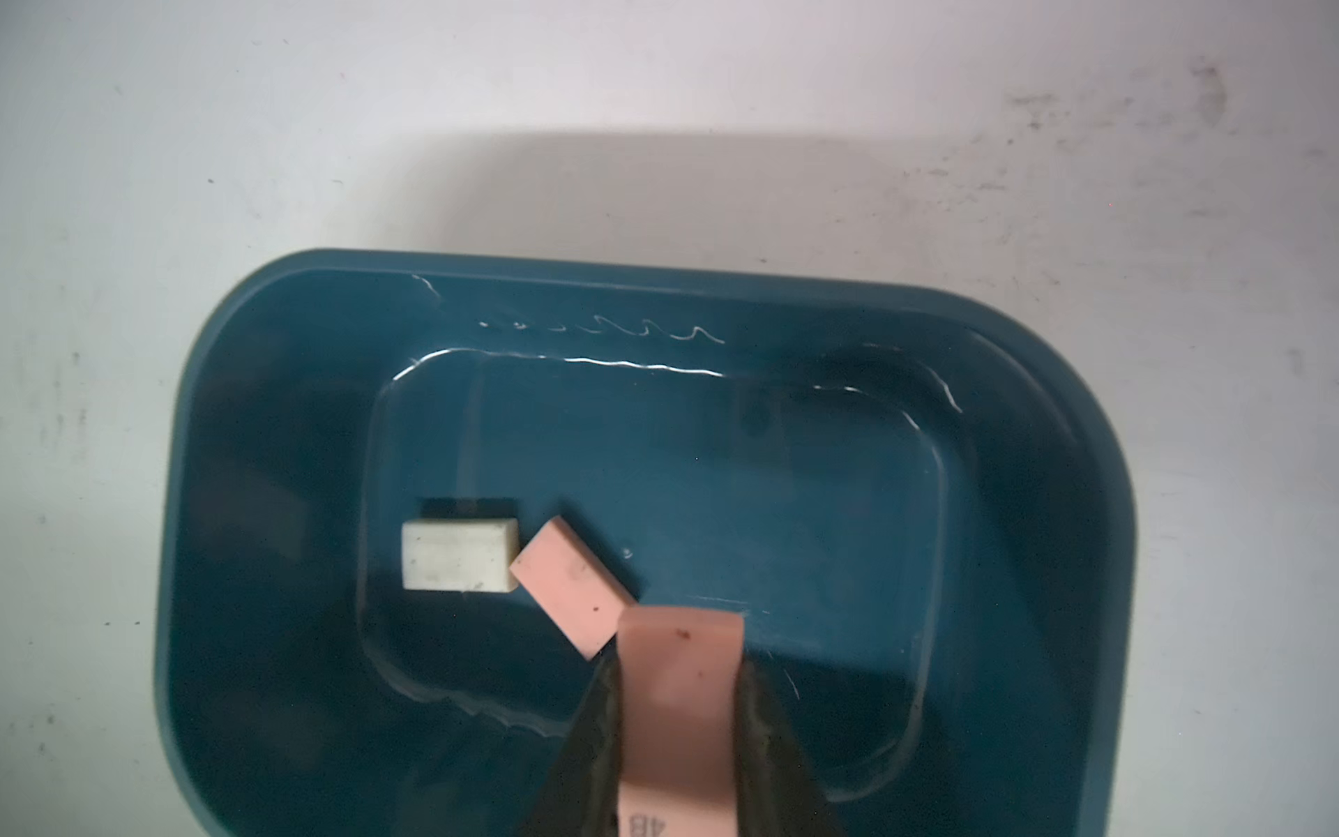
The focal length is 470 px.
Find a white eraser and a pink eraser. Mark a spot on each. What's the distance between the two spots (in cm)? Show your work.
White eraser: at (461, 555), depth ~ 17.7 cm
Pink eraser: at (681, 637), depth ~ 8.4 cm
Gap across the image ~ 8.2 cm
Depth gap = 17.7 - 8.4 = 9.3 cm
Distance = sqrt(gap across the image**2 + depth gap**2) = sqrt(8.2**2 + 9.3**2) = 12.4 cm
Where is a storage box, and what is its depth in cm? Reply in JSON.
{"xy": [239, 471], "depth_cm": 14.6}
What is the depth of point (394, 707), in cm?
17.9
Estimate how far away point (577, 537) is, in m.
0.17
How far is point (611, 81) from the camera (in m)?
0.18
